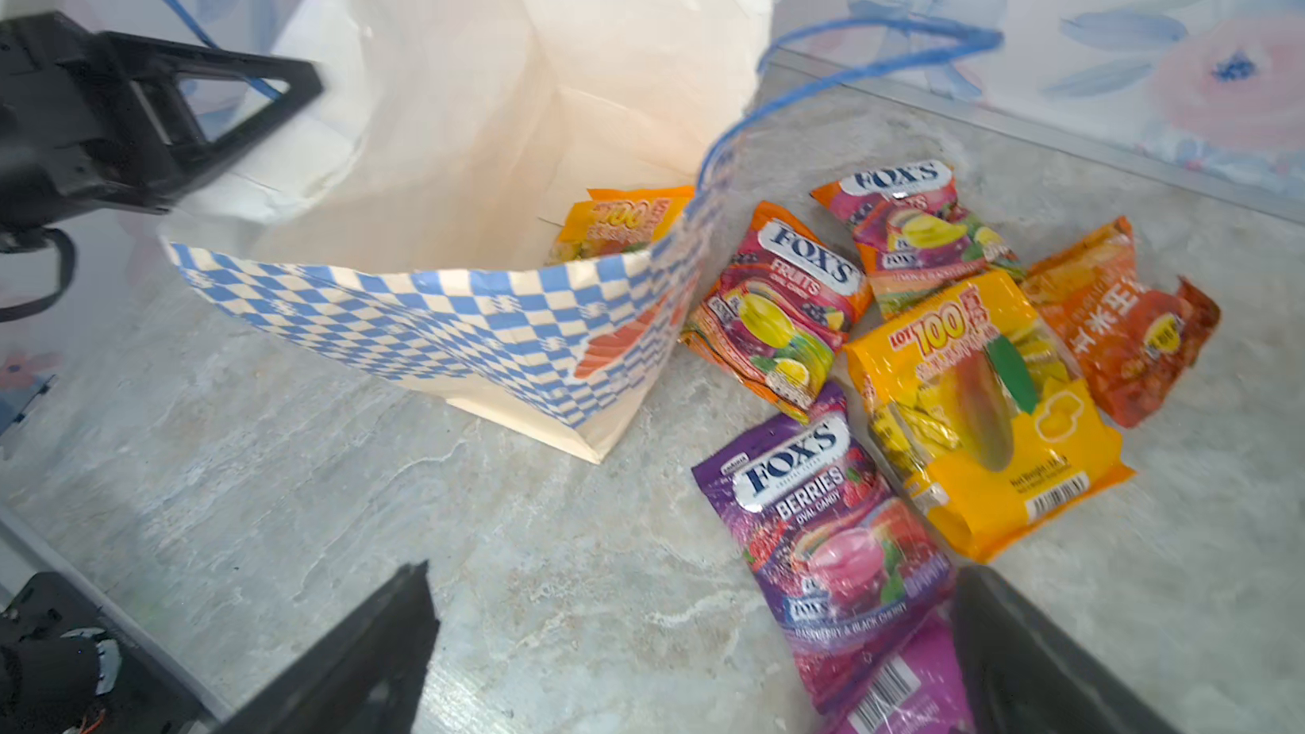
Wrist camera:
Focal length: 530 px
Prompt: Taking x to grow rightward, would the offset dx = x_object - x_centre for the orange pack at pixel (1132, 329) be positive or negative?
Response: Positive

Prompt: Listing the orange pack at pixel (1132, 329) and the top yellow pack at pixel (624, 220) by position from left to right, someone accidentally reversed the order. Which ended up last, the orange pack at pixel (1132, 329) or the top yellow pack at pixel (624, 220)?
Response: The top yellow pack

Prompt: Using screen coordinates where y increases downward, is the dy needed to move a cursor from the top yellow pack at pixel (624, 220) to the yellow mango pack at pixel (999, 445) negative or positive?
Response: Positive

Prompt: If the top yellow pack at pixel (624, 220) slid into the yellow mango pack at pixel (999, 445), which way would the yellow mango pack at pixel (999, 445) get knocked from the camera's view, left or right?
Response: Right

